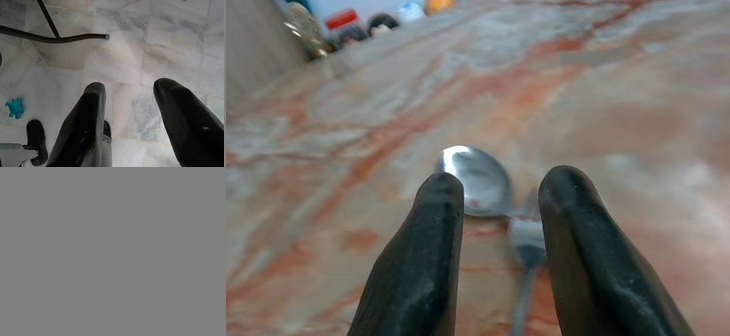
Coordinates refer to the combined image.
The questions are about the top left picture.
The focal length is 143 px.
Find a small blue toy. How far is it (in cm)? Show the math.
Pixel: (15, 108)
Edge pixels: (12, 98), (18, 118)
Span in the image = sqrt((18 - 12)^2 + (118 - 98)^2) = 21 px
Physical span: about 9.4 cm
Distance from the camera = focal length * physical span / span in the image = 143 * 9.4 / 21 = 64.0 cm
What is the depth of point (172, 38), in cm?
70.3
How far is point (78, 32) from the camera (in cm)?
69.3
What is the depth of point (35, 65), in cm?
66.8
